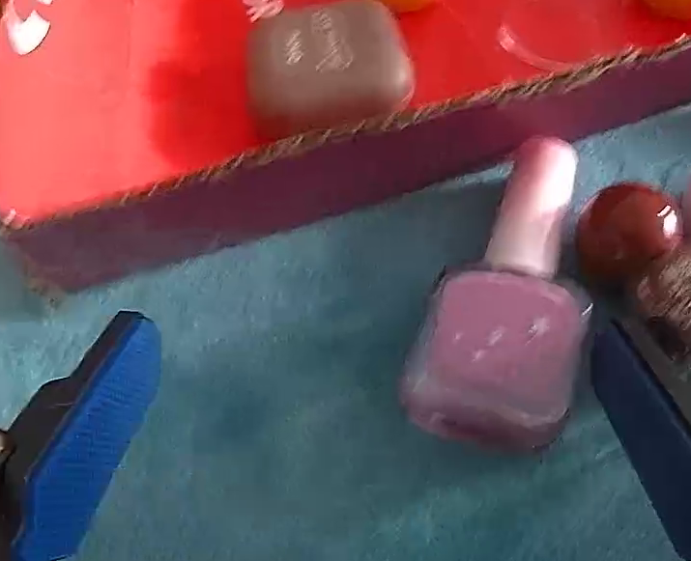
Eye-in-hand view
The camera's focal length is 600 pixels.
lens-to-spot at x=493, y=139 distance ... 140 mm
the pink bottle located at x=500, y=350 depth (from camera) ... 114 mm
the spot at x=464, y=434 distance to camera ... 117 mm
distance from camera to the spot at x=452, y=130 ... 127 mm
